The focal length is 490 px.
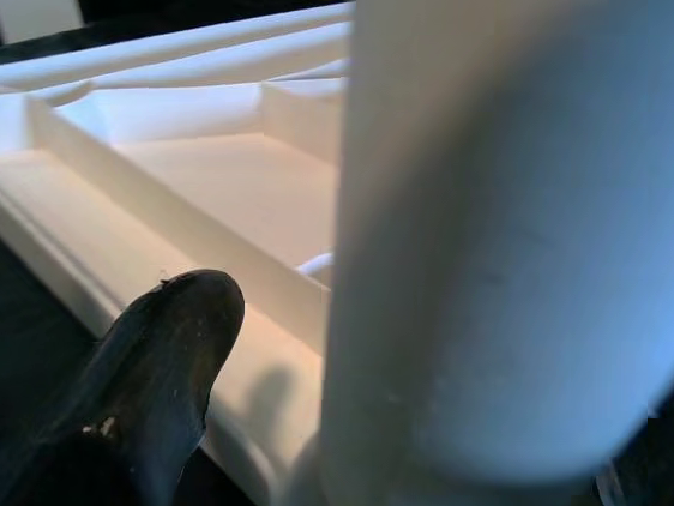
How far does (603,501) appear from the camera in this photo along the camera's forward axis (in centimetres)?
6.9

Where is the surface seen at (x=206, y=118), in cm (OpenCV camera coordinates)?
(-7.7, -8.0, 28.4)

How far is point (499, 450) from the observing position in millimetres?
56

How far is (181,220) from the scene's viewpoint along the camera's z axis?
0.619ft

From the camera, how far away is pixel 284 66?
350mm

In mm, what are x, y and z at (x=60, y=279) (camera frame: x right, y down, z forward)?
(-104, 10, 183)

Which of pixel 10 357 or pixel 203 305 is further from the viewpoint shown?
pixel 10 357

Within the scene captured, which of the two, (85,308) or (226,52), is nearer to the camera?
(85,308)

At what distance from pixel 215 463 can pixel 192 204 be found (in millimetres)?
94

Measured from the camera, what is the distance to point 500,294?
0.047 meters

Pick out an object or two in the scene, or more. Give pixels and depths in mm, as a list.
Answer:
- leg (522, 221): 43 mm

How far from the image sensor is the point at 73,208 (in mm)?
216

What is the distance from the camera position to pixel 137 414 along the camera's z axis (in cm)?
6.2

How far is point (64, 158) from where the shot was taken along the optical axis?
0.246 m

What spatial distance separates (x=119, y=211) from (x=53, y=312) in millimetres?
52

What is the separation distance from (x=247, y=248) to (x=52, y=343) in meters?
0.078

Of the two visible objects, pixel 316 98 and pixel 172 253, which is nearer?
pixel 172 253

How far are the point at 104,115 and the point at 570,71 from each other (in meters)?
0.278
